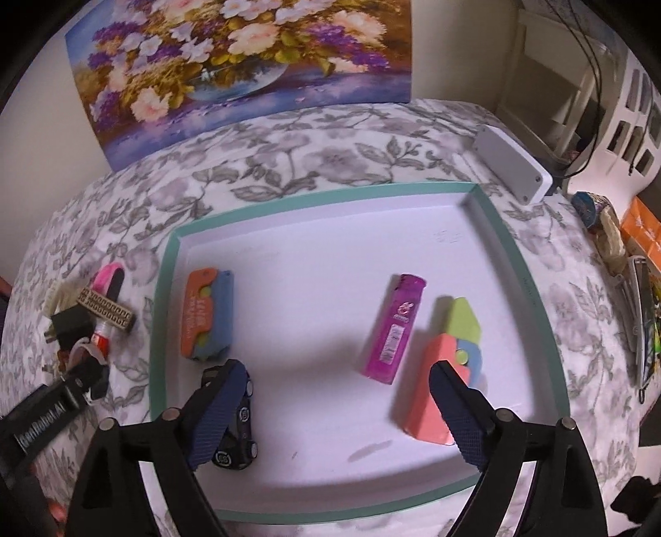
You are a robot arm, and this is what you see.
The point at column 262, row 300 and the point at column 510, row 469: which of them is farther from the lens? The point at column 262, row 300.
The point at column 445, row 196 and the point at column 323, row 150: which of them is farther from the lens? The point at column 323, row 150.
The point at column 205, row 381 and the point at column 512, row 168: which of them is farther from the lens? The point at column 512, row 168.
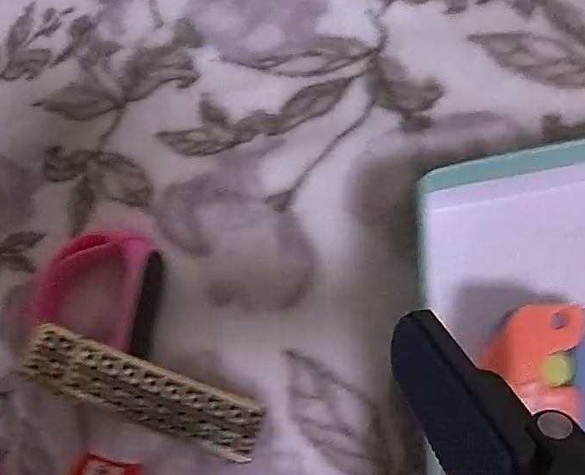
The point at column 501, row 465 and the point at column 192, row 140: which of them is farther from the lens? The point at column 192, row 140.
The point at column 490, row 349 and the point at column 414, row 141: which of them is farther from the lens? The point at column 414, row 141.
The point at column 473, row 424 and the point at column 323, row 89: which of them is farther from the lens? The point at column 323, row 89.
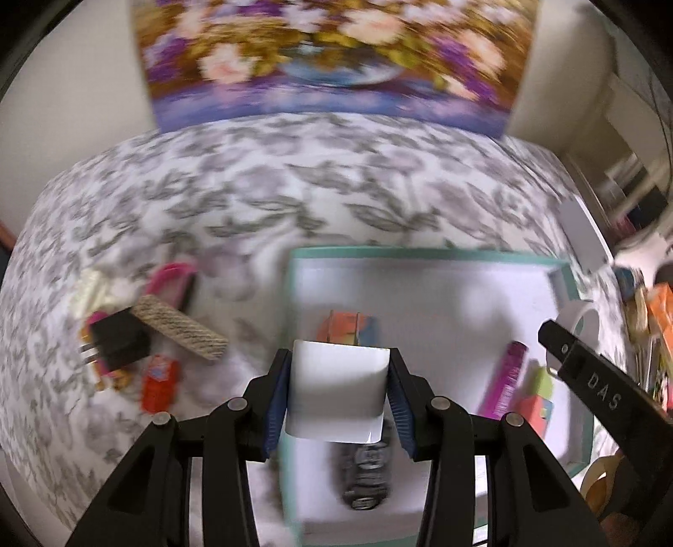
The point at column 309, row 290 and the point at column 207, row 136: which of them is farther from the lens? The point at column 207, row 136.
The point at column 331, row 236 and the point at column 370, row 333: which of them is farther from the lens? The point at column 331, row 236.
The point at column 529, row 202 and the point at column 407, row 456: which of them is farther from the lens? The point at column 529, row 202.
